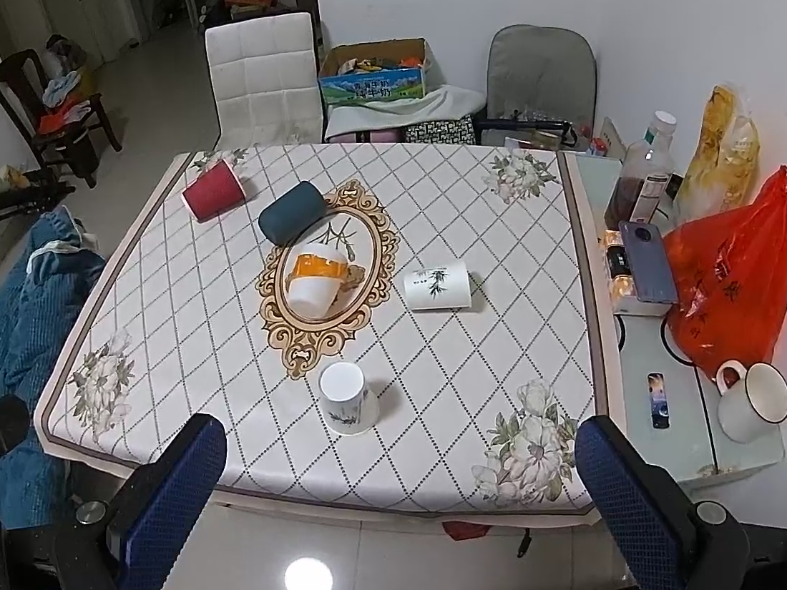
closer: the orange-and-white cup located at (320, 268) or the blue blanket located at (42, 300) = orange-and-white cup
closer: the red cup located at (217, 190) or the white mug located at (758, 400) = white mug
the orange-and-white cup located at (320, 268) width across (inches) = 3.1
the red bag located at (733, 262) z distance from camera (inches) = 19.7
